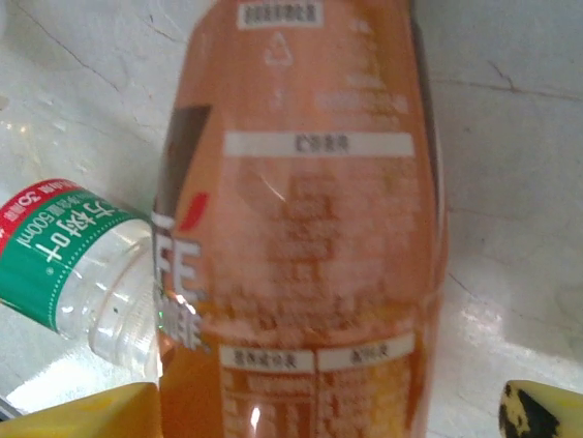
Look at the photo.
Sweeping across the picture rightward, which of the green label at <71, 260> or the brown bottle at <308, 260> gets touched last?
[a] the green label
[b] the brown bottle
[b]
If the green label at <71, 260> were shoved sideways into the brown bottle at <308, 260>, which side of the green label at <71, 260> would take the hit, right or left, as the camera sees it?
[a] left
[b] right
[b]
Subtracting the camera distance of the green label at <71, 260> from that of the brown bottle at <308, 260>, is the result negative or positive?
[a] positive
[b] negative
[b]
